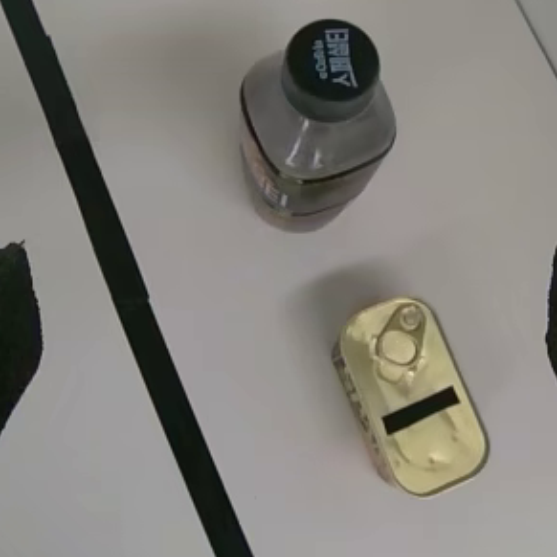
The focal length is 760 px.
If the bottle @ <318, 131> is going to bump into the black strip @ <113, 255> by moving sideways, it has to move which way in the picture, right or left?
a. right b. left
b
For a person facing the camera, which one is on their right, the bottle @ <318, 131> or the black strip?
a. the bottle b. the black strip
b
Rotating the picture 90 degrees counterclockwise, which would sit farther left, the black strip or the bottle @ <318, 131>?
a. the black strip b. the bottle
b
